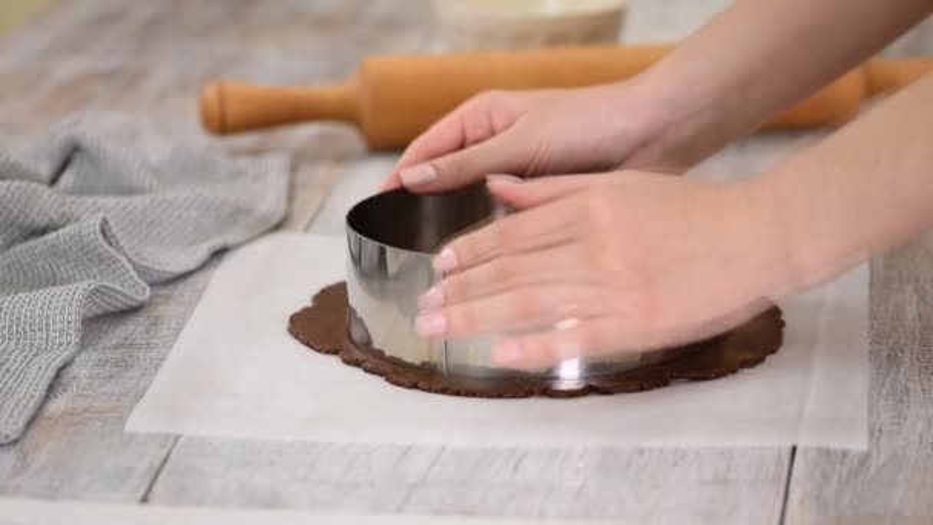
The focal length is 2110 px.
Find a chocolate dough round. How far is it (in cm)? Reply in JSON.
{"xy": [634, 379], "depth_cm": 92.1}
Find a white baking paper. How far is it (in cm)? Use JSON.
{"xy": [359, 406], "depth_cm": 91.1}
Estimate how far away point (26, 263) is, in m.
1.051
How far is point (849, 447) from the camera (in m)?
0.873
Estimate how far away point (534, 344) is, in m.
0.869
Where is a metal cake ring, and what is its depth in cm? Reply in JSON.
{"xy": [408, 274], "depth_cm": 92.1}
